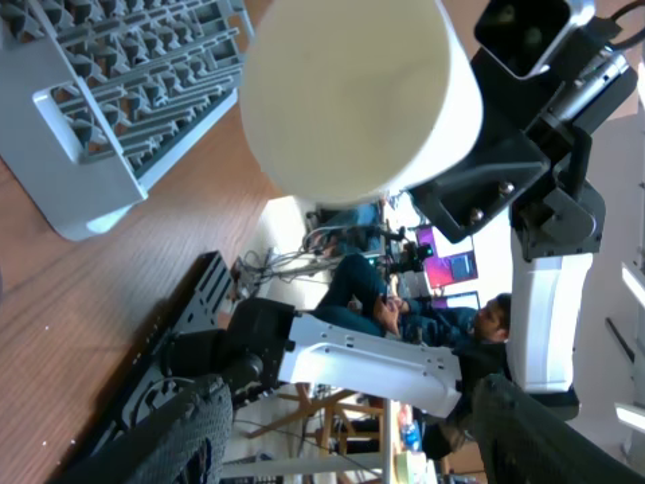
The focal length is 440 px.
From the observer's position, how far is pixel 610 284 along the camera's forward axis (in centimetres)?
353.0

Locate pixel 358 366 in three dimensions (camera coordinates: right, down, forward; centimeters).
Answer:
(3.9, 13.3, 46.5)

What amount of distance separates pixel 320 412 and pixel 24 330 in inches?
84.07

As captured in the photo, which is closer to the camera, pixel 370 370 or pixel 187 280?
pixel 370 370

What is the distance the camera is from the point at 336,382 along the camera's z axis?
1.559ft

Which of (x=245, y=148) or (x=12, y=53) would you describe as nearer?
(x=12, y=53)

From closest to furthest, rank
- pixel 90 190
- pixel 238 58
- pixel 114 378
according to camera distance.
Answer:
pixel 90 190, pixel 114 378, pixel 238 58

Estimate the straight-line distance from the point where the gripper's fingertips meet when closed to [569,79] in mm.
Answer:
262

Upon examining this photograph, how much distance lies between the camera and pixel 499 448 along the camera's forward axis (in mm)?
79

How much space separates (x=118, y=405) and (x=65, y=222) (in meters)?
0.183

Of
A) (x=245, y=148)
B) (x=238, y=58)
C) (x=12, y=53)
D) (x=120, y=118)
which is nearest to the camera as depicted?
(x=12, y=53)

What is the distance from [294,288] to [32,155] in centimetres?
232.3

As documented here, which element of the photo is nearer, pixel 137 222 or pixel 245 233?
pixel 137 222

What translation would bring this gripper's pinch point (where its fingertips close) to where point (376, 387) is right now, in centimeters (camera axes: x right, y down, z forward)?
(5.4, 12.5, 37.7)

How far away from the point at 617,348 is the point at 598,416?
0.779 metres

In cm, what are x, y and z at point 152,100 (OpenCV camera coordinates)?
(-21.9, -18.4, 57.9)

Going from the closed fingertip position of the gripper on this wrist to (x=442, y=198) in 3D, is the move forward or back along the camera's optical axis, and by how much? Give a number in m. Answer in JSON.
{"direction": "forward", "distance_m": 0.121}

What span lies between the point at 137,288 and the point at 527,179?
44.3 cm

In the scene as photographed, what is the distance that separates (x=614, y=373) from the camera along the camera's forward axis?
386.7 centimetres

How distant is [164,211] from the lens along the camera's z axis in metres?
0.596

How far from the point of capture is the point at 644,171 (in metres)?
3.105

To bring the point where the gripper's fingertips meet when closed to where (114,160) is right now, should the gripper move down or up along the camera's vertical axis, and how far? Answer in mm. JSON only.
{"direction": "up", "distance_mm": 103}

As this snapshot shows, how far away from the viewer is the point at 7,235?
0.378m

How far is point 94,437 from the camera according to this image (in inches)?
16.16

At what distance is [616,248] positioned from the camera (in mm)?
3392

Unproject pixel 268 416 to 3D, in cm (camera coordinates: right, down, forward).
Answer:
(-27.2, 88.1, 222.2)

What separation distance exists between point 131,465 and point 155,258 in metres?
0.526
